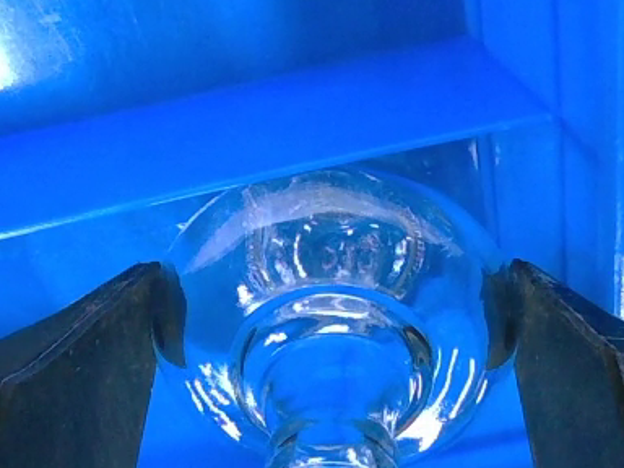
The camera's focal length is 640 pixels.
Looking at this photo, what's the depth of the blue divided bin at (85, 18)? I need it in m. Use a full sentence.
The depth at the blue divided bin at (85, 18) is 0.160 m.
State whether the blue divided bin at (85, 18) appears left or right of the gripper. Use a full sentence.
Aligning the TCP with the blue divided bin at (85, 18) requires a shift to the left.
